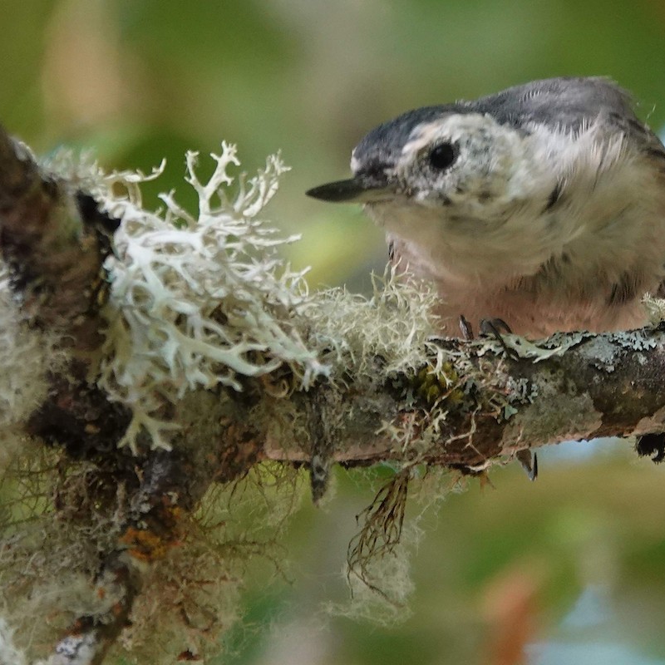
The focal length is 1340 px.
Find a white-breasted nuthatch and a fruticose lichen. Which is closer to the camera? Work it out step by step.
White-breasted nuthatch: pixel (534, 206), depth ≈ 23.9 cm
Fruticose lichen: pixel (199, 293), depth ≈ 18.2 cm
Compare the depths: 18.2 < 23.9
Answer: fruticose lichen
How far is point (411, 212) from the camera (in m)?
0.236
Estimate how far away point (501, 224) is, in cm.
23.8
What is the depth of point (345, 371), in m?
0.201
